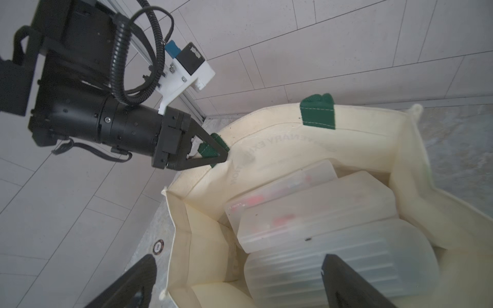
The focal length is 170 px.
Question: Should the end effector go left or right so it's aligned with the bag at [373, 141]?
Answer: right

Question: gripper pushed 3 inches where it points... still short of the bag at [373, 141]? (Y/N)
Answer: Y

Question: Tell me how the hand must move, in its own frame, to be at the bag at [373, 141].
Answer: 5.6 inches to the right, 0.9 inches up, 4.5 inches forward

